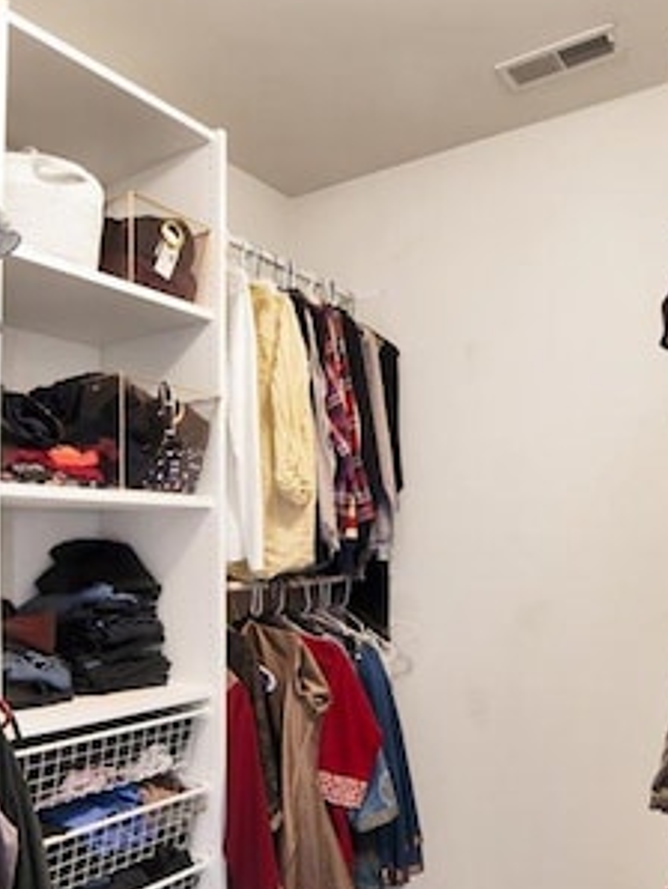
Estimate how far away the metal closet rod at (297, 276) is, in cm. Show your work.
Endpoints: (229, 249), (355, 305)
Actual size ≈ 43.8 cm
Size in pixels = √((355 − 229)² + (305 − 249)²) = 138 px
Focal length ≈ 770 px
Depth = focal length × actual size ÷ size in pixels = 770 × 43.8 ÷ 138 = 244.4 cm
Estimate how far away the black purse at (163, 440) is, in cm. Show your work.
Endpoints: (164, 386), (164, 492)
Actual size ≈ 24.2 cm
Size in pixels = 492 − 386 = 106 px
Depth = focal length × actual size ÷ size in pixels = 770 × 24.2 ÷ 106 = 175.8 cm
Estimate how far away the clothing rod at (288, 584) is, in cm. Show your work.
Endpoints: (227, 584), (349, 580)
Actual size ≈ 36.5 cm
Size in pixels = √((349 − 227)² + (584 − 580)²) = 122 px
Depth = focal length × actual size ÷ size in pixels = 770 × 36.5 ÷ 122 = 230.4 cm
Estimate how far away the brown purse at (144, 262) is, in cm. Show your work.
Endpoints: (100, 253), (200, 253)
Actual size ≈ 22.1 cm
Size in pixels = 200 − 100 = 100 px
Depth = focal length × actual size ÷ size in pixels = 770 × 22.1 ÷ 100 = 170.2 cm
